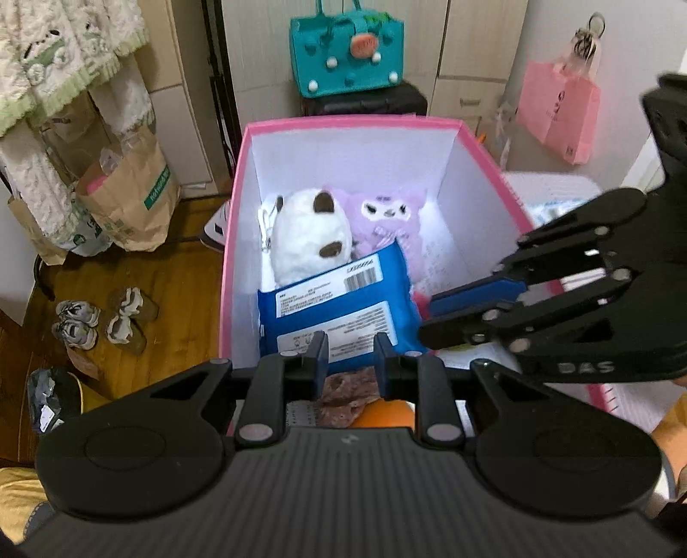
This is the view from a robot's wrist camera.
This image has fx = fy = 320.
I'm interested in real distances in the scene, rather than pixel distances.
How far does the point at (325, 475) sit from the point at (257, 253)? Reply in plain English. Straight line: 24 centimetres.
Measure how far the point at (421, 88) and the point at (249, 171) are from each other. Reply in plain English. They're about 102 centimetres apart.
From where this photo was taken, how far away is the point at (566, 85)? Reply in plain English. Maybe 71 centimetres.
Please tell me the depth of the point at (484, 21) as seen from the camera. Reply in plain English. Estimated at 81 centimetres.
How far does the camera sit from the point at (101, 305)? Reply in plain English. 97 centimetres, roughly.
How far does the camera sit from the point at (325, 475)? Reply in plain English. 5 centimetres.
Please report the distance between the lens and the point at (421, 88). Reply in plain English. The camera is 103 centimetres from the point at (421, 88).
